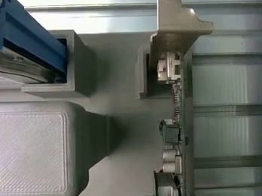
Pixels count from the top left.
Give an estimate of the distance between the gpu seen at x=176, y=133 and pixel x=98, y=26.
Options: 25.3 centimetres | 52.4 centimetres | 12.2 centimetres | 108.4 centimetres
12.2 centimetres
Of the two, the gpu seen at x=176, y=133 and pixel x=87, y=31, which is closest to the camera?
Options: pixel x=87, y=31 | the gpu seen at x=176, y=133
the gpu seen at x=176, y=133
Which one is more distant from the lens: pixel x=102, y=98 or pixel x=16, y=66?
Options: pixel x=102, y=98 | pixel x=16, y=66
pixel x=102, y=98
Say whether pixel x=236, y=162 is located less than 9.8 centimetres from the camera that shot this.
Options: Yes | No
No
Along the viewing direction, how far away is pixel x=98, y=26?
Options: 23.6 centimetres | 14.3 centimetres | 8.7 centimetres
23.6 centimetres
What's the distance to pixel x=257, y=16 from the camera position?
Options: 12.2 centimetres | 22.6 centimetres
22.6 centimetres
